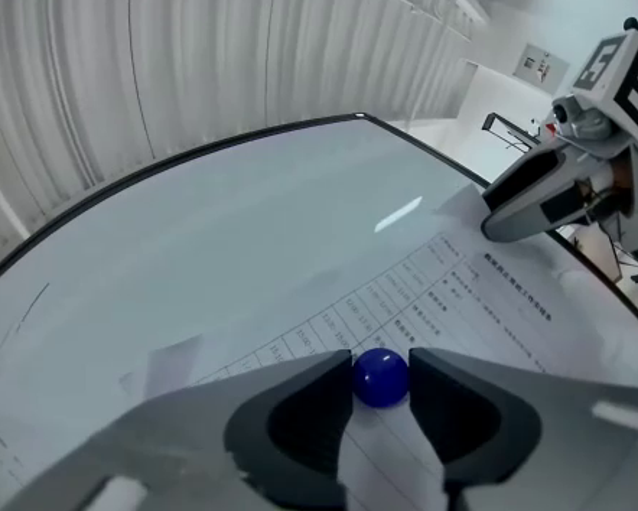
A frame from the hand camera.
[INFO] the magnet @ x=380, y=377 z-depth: 0.10m
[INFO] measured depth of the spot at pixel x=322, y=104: 1.49m
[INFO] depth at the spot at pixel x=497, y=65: 1.44m
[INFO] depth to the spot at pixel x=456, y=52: 1.58m
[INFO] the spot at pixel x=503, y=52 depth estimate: 1.30m
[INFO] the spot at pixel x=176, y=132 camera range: 1.09m
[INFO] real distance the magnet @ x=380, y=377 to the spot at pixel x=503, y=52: 3.34m
